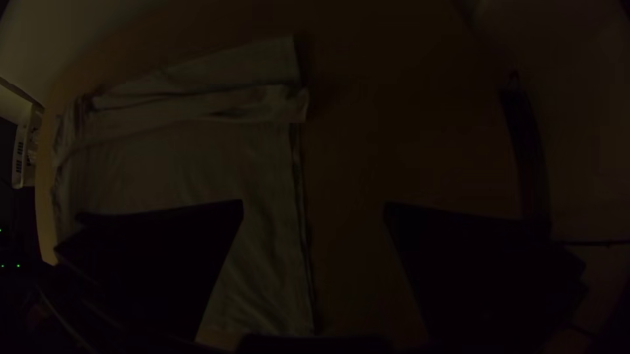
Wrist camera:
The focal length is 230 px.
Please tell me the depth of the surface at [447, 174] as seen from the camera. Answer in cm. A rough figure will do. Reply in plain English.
It's about 24 centimetres away.

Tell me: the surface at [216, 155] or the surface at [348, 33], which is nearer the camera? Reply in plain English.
The surface at [216, 155] is the nearer one.

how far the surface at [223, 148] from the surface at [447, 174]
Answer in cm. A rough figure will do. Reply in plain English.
Estimated: 27 centimetres.

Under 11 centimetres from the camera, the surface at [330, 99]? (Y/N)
N.

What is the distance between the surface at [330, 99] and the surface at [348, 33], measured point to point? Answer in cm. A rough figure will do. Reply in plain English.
Roughly 11 centimetres in a straight line.

